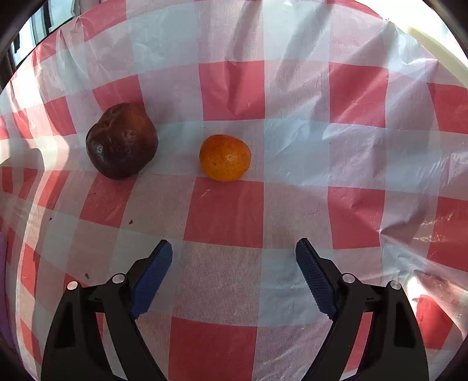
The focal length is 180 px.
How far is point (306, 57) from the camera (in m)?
0.100
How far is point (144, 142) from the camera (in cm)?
13.1
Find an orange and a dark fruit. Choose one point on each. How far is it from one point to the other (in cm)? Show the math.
Orange: at (224, 157), depth ~ 12.3 cm
Dark fruit: at (122, 141), depth ~ 11.3 cm
Gap across the image ~ 7.9 cm
Depth gap = 12.3 - 11.3 = 1.0 cm
Straight-line distance = sqrt(gap across the image**2 + depth gap**2) = sqrt(7.9**2 + 1.0**2) = 8.0 cm
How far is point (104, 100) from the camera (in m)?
0.127
